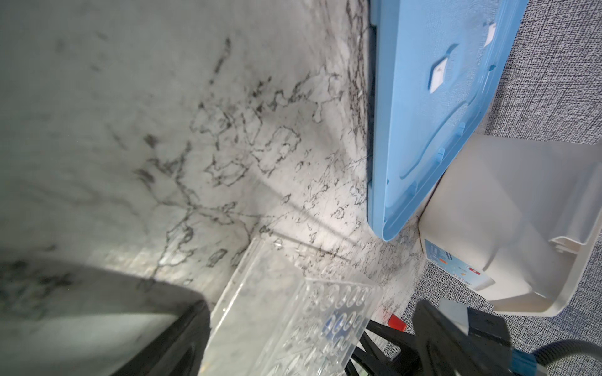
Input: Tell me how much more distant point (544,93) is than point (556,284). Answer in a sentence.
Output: From the camera, point (544,93) is more distant than point (556,284) by 22.4 cm.
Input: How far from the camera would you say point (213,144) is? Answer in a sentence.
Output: The distance between the lens and point (213,144) is 7.3 cm.
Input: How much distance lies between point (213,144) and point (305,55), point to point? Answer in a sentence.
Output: The vector from point (213,144) to point (305,55) has a length of 5.1 cm.
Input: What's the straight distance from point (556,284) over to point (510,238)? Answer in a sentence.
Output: The 3D distance between point (556,284) and point (510,238) comes to 5.9 cm.
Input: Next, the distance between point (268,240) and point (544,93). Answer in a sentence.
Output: The estimated distance from point (544,93) to point (268,240) is 68.0 cm.
